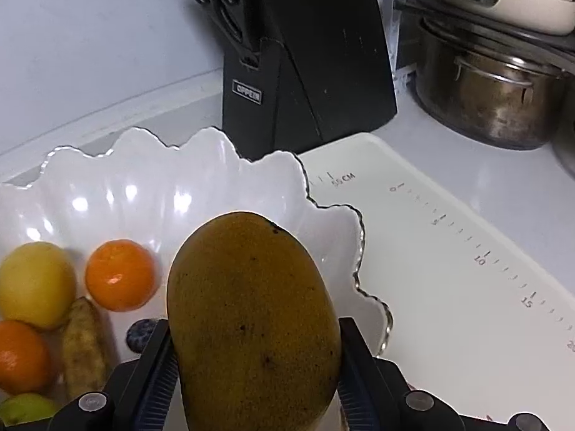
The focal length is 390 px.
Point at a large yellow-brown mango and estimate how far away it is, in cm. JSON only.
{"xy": [254, 336], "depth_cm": 9.3}
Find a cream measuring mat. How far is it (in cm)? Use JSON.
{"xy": [530, 296], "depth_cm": 21.9}
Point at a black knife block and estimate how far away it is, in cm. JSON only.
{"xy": [305, 27], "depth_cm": 25.8}
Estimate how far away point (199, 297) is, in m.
0.10
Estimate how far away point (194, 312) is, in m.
0.10
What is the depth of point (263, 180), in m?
0.24
